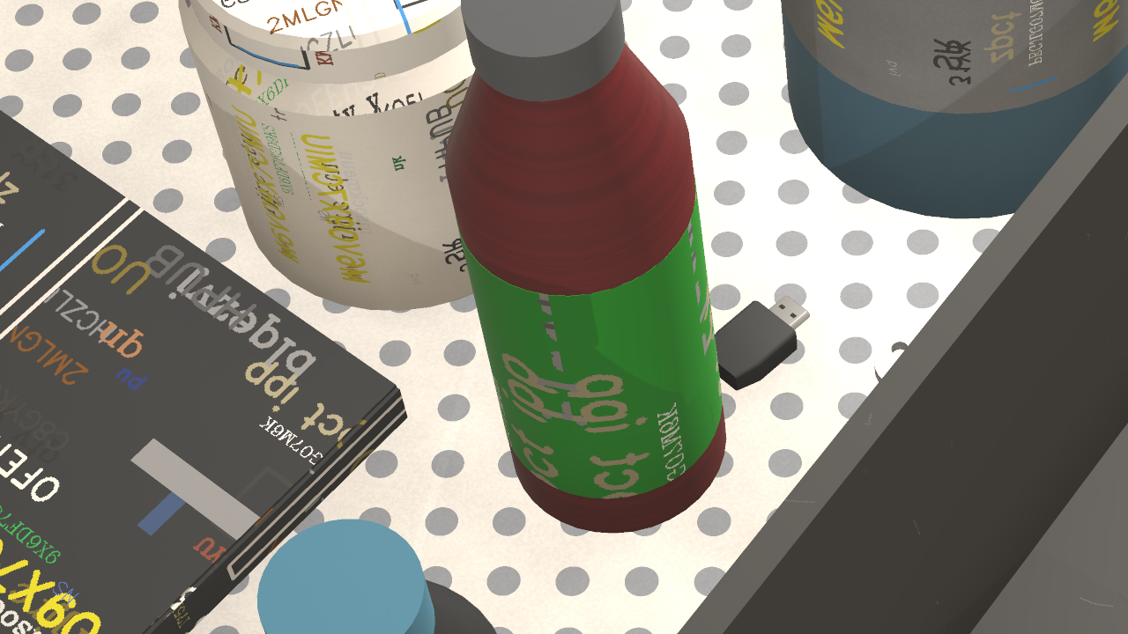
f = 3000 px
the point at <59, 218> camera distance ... 0.73 m
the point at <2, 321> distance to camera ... 0.71 m
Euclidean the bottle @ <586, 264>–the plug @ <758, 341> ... 0.11 m
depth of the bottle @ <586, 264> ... 0.59 m
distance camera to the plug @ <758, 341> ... 0.69 m
